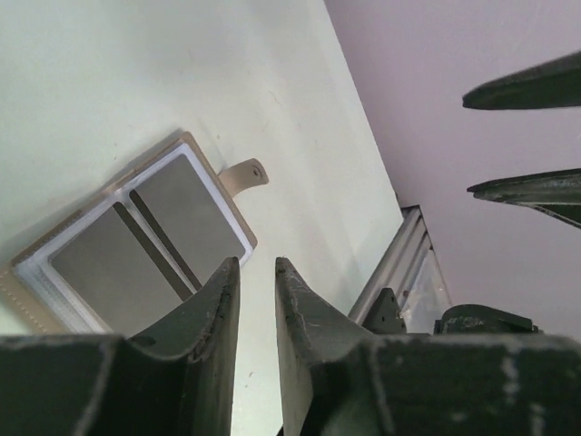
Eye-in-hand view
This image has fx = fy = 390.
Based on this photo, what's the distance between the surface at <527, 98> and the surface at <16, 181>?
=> approximately 0.229 metres
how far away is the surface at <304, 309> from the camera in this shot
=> approximately 0.093 metres
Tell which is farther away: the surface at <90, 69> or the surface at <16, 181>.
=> the surface at <90, 69>
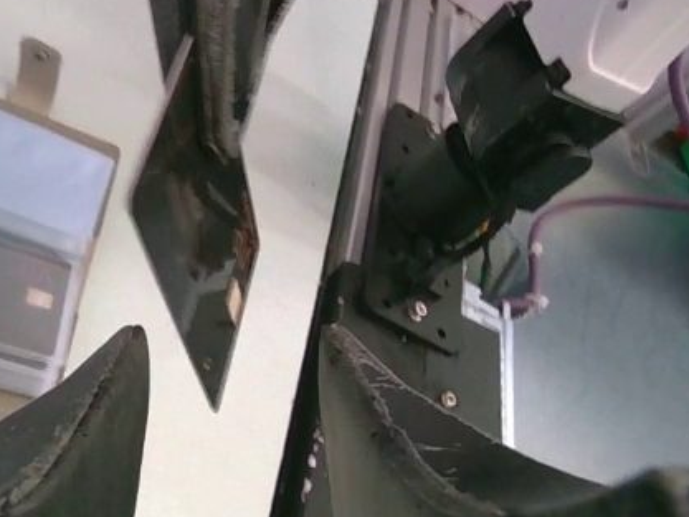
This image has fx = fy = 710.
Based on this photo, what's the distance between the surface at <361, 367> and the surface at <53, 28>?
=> approximately 0.363 metres
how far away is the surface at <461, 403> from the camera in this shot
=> approximately 0.422 metres
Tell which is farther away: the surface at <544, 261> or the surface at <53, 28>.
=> the surface at <544, 261>
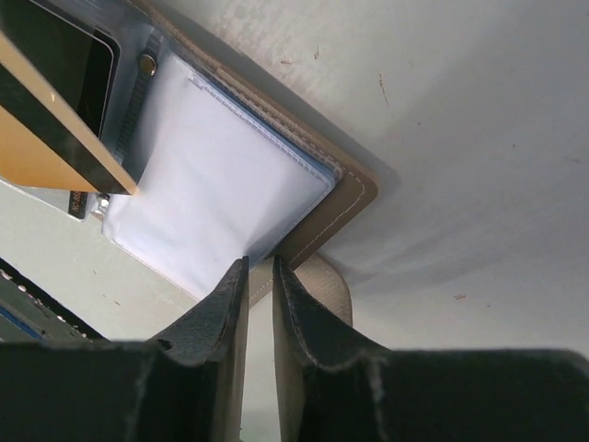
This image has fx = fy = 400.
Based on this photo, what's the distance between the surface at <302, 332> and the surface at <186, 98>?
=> approximately 0.078 metres
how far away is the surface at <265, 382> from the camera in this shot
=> approximately 0.226 metres
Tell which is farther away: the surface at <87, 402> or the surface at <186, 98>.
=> the surface at <186, 98>
